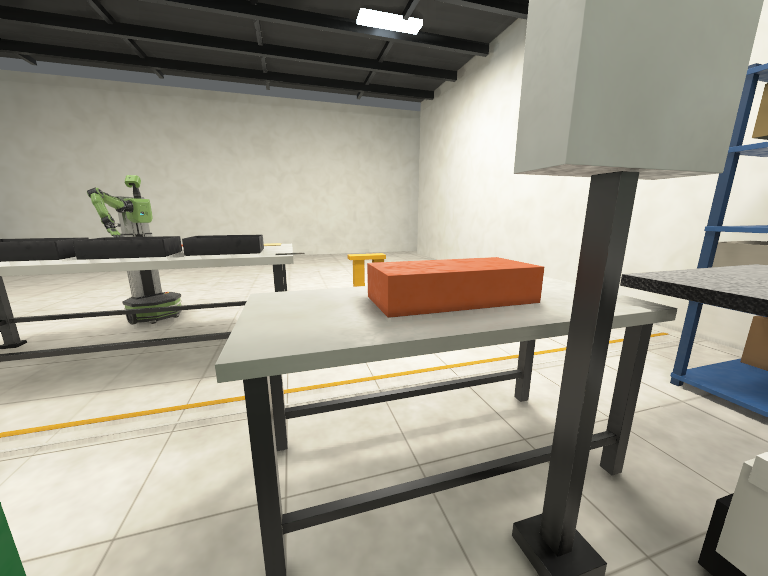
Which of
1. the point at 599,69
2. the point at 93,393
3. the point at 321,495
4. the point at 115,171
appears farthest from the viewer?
the point at 115,171

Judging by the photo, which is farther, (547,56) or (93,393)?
(93,393)

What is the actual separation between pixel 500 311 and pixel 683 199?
3.253m

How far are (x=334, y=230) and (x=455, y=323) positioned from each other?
8702 millimetres

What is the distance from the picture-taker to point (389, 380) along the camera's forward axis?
7.214ft

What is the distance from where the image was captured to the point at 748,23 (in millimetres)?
693

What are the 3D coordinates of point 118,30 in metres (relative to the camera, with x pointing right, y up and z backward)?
(-4.208, 4.081, -4.879)

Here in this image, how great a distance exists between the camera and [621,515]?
3.965 ft

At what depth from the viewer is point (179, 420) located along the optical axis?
177.2 cm

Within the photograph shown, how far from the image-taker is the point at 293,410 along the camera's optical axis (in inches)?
59.25

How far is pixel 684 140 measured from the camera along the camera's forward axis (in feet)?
2.345

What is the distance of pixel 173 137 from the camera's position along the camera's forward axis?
7709 mm

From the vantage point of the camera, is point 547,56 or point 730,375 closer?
point 547,56

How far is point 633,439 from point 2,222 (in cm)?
1179.8

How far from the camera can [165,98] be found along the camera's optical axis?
749.5 centimetres

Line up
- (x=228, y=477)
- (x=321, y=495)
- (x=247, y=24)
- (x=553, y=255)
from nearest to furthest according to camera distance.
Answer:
(x=321, y=495)
(x=228, y=477)
(x=553, y=255)
(x=247, y=24)

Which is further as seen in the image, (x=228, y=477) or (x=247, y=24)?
(x=247, y=24)

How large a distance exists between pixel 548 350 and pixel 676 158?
2.245m

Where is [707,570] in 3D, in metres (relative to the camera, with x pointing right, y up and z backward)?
(1.051, -0.917, -1.000)

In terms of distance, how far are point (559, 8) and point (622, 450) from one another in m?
1.621

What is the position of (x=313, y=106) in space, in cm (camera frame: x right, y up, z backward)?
(-193.4, 497.8, -844.4)

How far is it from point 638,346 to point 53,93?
11.162 m

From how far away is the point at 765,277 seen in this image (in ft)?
3.942
